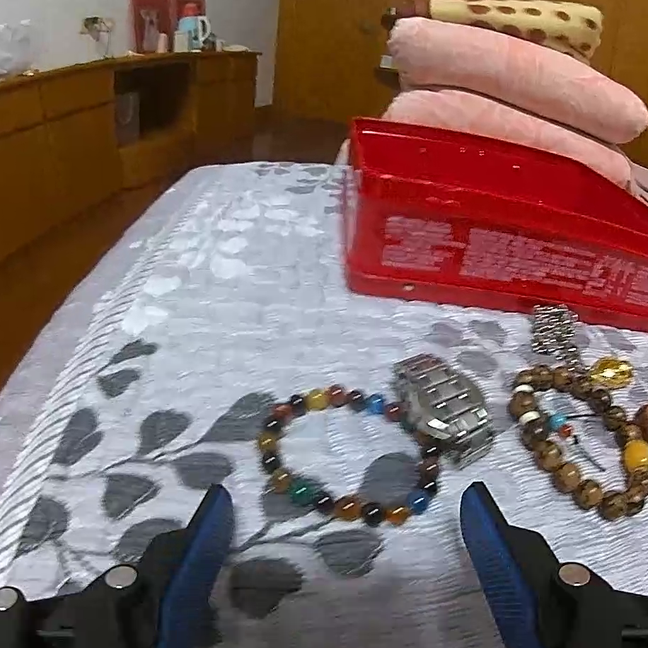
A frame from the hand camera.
farthest of the wooden sideboard at (65, 129) and the metal watch at (442, 406):
The wooden sideboard.
the metal watch at (442, 406) overall length:
5 cm.
measured distance the metal watch at (442, 406) to the wooden sideboard at (65, 129):
170 cm.
